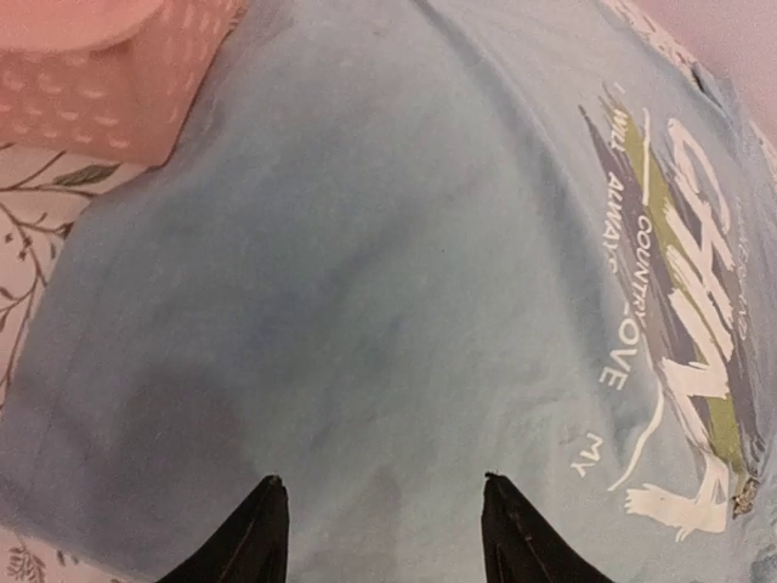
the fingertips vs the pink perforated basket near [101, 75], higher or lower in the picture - Lower
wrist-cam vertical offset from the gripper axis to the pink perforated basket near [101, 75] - Up 4 inches
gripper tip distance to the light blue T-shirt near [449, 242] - 4 inches
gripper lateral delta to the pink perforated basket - Left 3 inches
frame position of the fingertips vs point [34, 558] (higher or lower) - Higher
